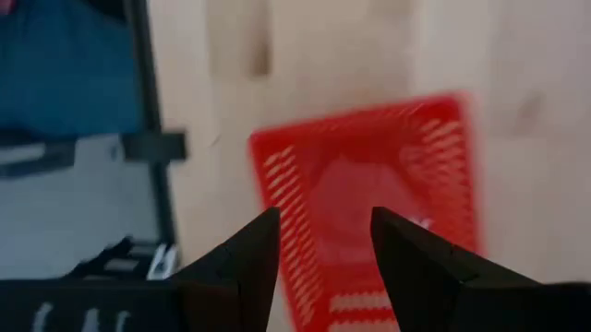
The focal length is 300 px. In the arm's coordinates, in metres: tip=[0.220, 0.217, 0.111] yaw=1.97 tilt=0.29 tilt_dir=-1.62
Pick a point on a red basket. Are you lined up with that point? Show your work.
Red basket: at (380, 156)
Where the gripper would land: (351, 159)
Error right in the picture ≈ 0.020 m
Error up in the picture ≈ 0.004 m
Picture right, in the arm's axes = (cos(yaw), sin(yaw)) = (cos(1.97), sin(1.97)) = (-0.389, 0.921)
Picture up, in the arm's axes = (-sin(yaw), cos(yaw)) = (-0.921, -0.389)
Move = error right · picture right + error up · picture up = 0.020 · (-0.389, 0.921) + 0.004 · (-0.921, -0.389) = (-0.011, 0.017) m
New position = tip + move = (0.220, 0.217) + (-0.011, 0.017) = (0.209, 0.234) m
Distance to move = √((-0.011)² + 0.017²) = 0.02025 m
Lined up (within 0.02 m)? 0.02025 ≥ 0.02, so no
